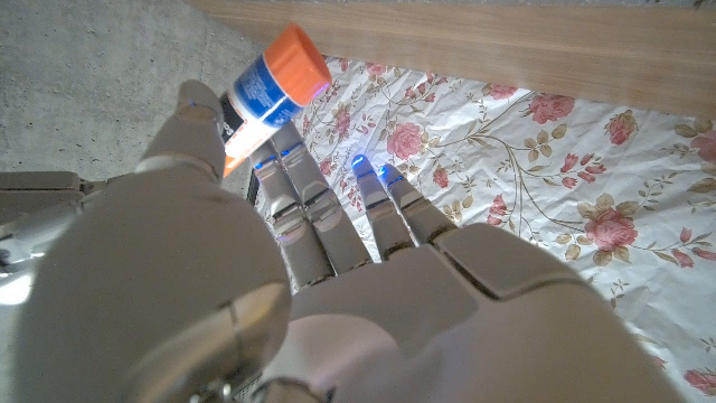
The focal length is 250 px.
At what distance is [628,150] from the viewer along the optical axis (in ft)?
1.244

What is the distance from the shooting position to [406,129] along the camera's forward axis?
0.579 metres

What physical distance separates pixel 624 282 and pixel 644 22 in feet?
1.087

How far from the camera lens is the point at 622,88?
1.109ft

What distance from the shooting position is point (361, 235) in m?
0.657

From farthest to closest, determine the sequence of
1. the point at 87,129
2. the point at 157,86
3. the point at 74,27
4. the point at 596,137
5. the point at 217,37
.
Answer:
the point at 217,37 → the point at 157,86 → the point at 87,129 → the point at 74,27 → the point at 596,137

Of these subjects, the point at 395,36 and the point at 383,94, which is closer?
the point at 395,36

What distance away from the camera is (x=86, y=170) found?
0.602 meters

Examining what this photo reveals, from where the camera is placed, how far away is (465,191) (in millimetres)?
506

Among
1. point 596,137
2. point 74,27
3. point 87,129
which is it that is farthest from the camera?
point 87,129

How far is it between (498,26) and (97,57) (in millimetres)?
788

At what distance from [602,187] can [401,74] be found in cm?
42.2

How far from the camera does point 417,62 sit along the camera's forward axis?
1.632 ft

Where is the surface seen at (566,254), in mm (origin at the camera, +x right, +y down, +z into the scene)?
(353, 72, 413)

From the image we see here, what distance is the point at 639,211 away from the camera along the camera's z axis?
36.7 cm

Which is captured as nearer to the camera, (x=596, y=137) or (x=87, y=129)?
(x=596, y=137)

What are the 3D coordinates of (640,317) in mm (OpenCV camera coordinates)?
(416, 146, 363)

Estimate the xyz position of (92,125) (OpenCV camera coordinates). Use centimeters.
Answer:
(-60.6, -17.4, 58.4)

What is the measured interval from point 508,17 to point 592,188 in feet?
0.965

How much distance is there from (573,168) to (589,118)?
0.253 ft

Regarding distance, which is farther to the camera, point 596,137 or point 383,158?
point 383,158

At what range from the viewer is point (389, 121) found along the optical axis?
0.602 meters

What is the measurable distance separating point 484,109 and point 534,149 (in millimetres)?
114
